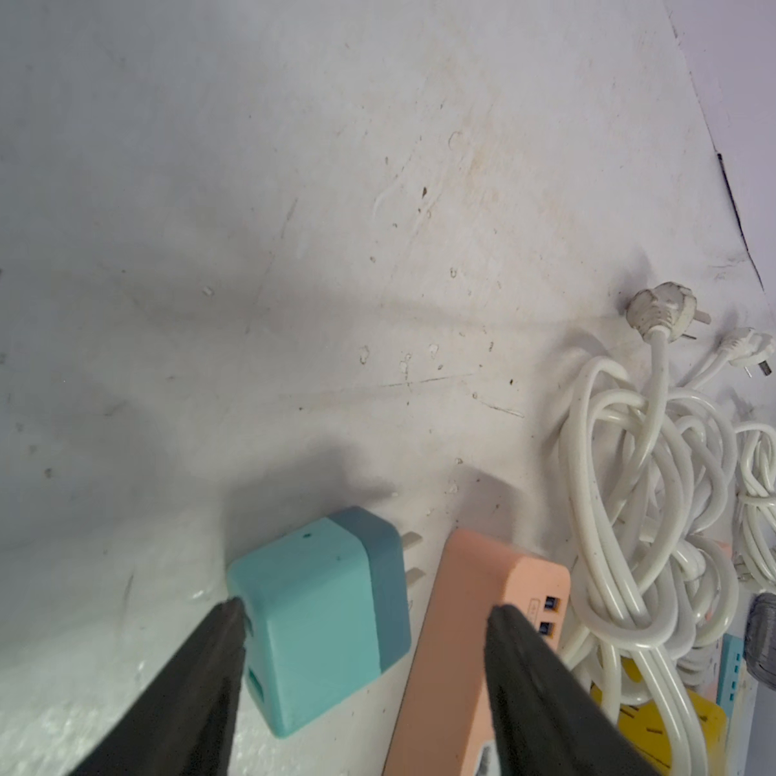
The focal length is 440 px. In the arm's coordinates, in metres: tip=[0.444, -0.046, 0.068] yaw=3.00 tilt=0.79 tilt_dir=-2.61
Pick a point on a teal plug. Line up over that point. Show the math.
Teal plug: at (319, 605)
Where the gripper would land: (317, 588)
Offset right in the image ≈ 0.001 m
Offset up in the image ≈ -0.005 m
Image right, in the arm's axes = (cos(yaw), sin(yaw)) = (cos(3.00), sin(3.00)) = (-0.990, 0.141)
Image up, in the arm's axes = (-sin(yaw), cos(yaw)) = (-0.141, -0.990)
Move = offset right × image right + offset up × image up = 0.001 × (-0.990, 0.141) + (-0.005) × (-0.141, -0.990) = (0.000, 0.005) m
New position = tip + move = (0.444, -0.046) + (0.000, 0.005) = (0.444, -0.041) m
Length of the move = √(0.000² + 0.005²) = 0.005 m
Lined up already (within 0.02 m)? 0.005 < 0.02, so yes
